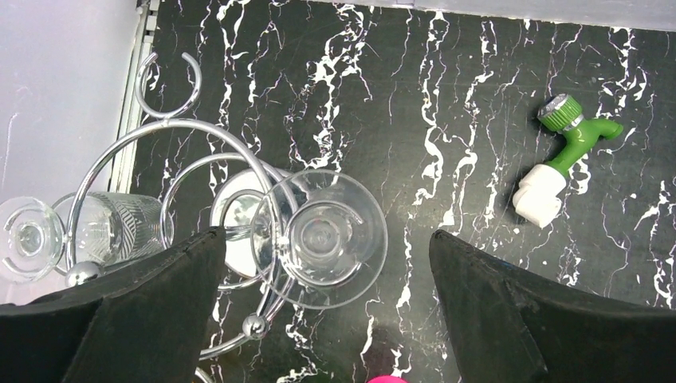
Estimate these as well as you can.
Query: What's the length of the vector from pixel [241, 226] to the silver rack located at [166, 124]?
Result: Around 0.214 metres
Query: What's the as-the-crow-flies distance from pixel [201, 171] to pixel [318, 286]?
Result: Around 0.336 metres
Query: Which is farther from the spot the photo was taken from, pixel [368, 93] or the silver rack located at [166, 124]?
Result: Pixel [368, 93]
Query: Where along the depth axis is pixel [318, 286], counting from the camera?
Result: Around 0.174 metres
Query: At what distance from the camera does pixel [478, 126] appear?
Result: Around 0.417 metres
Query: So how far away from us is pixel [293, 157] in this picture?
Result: Around 0.442 metres
